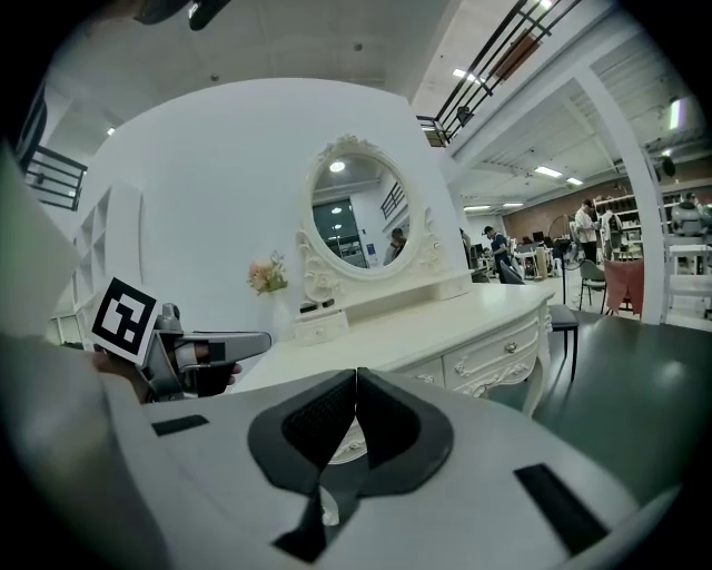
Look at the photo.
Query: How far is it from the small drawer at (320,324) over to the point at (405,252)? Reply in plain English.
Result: Straight line: 18.4 inches.
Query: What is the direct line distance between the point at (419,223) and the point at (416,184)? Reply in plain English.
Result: 8.2 inches or so.
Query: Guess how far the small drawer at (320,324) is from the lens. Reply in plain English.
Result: I'd say 19.7 inches.
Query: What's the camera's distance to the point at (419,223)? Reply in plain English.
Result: Looks like 28.2 inches.
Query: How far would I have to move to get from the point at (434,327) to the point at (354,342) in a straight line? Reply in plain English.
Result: About 8.6 inches apart.
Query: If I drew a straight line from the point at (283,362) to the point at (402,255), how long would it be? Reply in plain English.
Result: roughly 23.6 inches
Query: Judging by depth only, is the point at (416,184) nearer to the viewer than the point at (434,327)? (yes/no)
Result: no
